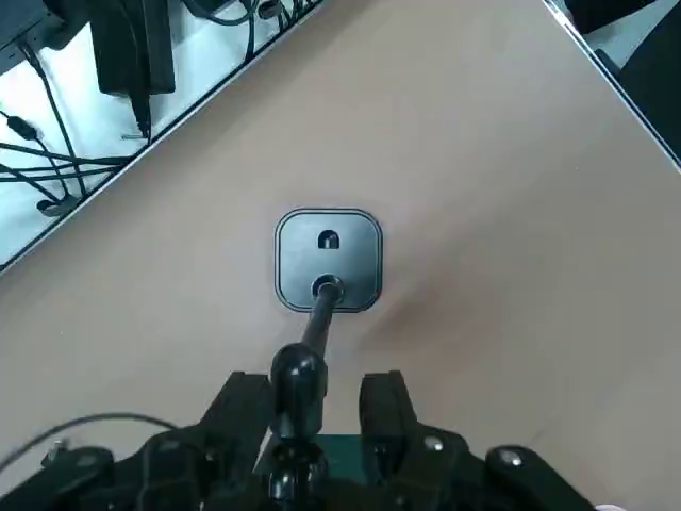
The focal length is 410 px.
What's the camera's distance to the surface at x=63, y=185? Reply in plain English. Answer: Depth: 49.7 centimeters.
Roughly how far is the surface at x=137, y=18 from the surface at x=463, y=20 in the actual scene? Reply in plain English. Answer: My estimate is 36.9 centimeters.
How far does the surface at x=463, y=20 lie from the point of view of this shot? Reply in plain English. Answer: I'd say 49.1 centimeters.
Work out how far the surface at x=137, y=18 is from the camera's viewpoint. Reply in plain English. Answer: The depth is 43.6 centimeters.
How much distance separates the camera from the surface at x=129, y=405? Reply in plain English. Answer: About 50.0 centimeters.
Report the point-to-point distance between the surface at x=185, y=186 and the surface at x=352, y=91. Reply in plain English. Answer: They're about 23.2 centimeters apart.
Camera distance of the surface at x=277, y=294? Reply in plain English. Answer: Its depth is about 48.5 centimeters.
